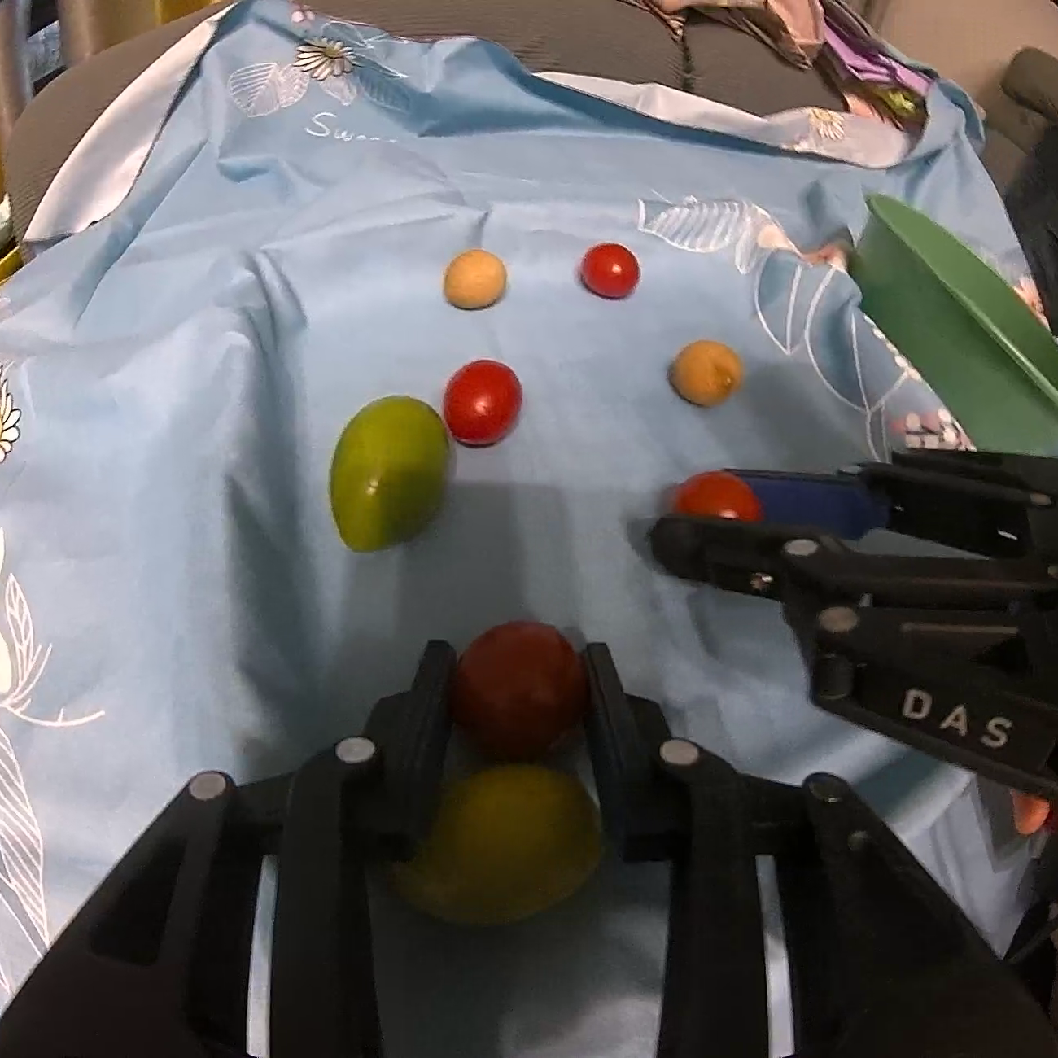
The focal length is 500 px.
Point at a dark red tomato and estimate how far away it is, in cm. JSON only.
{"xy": [518, 687], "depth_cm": 9.9}
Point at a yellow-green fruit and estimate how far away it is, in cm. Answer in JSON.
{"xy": [501, 844], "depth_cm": 8.0}
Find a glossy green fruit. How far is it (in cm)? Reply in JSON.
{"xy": [387, 471], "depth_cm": 12.4}
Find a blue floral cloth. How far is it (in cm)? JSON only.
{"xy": [155, 367], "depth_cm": 13.6}
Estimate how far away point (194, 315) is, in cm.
13.9
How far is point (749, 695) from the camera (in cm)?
12.7
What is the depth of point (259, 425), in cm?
13.1
